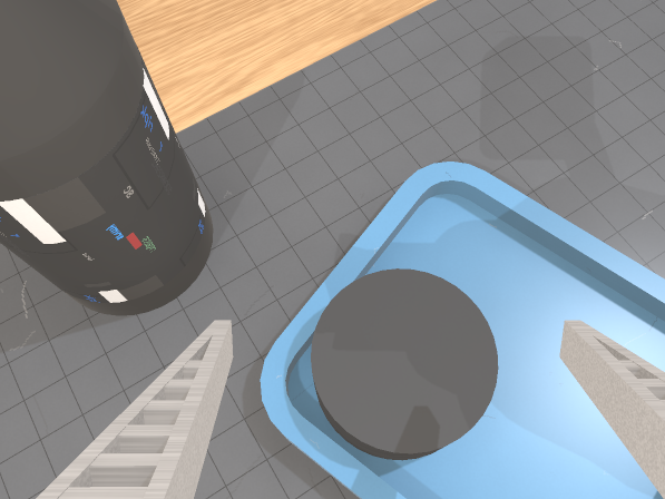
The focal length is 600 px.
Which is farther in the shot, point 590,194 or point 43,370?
point 590,194

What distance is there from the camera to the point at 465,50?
0.849ft

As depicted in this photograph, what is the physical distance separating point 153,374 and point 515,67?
0.191 metres

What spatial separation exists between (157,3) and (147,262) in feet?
3.860

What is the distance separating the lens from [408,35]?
0.861ft

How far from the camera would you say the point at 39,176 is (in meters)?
0.129

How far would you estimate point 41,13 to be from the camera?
4.53 inches

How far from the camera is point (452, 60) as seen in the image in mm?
257

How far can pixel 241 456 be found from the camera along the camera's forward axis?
194 mm

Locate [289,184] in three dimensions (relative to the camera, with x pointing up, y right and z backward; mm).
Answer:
(25, -17, -234)

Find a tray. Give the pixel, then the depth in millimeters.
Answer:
(535, 398), 197 millimeters

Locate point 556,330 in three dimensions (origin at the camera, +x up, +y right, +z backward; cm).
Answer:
(-2.8, 7.7, -20.6)

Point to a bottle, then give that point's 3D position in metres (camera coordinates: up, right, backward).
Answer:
(79, 150), at (0.021, -0.055, -0.130)

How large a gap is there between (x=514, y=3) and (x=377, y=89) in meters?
0.078

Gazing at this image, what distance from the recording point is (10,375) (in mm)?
205

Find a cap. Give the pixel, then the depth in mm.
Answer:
[403,363], 176 mm

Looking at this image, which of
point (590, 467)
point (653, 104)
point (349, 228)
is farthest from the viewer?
point (653, 104)

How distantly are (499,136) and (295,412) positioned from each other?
0.447ft

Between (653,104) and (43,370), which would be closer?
(43,370)

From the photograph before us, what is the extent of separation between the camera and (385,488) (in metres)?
0.178
